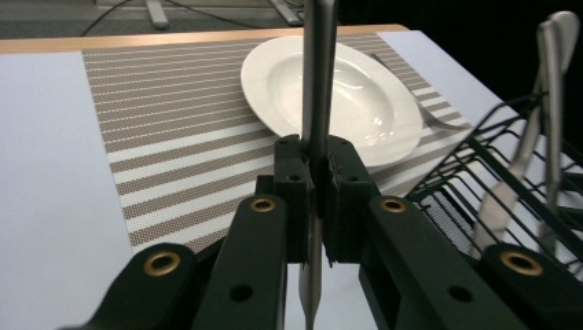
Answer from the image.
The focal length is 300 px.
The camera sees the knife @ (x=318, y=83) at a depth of 3 inches.
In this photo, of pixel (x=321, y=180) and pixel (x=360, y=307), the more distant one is pixel (x=360, y=307).
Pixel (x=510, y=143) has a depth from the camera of 17 inches.
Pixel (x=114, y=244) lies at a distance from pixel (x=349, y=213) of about 8 inches.
